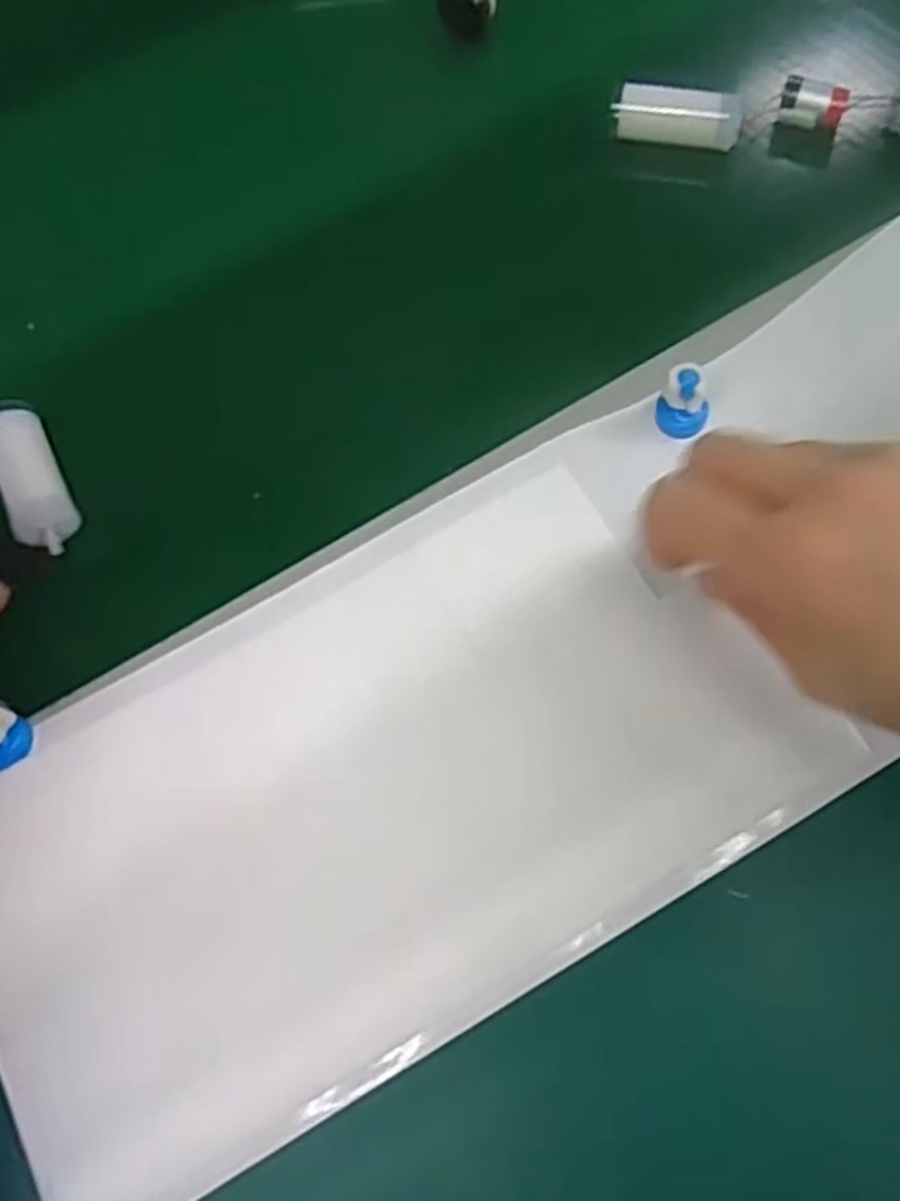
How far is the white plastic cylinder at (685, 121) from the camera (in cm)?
37.4
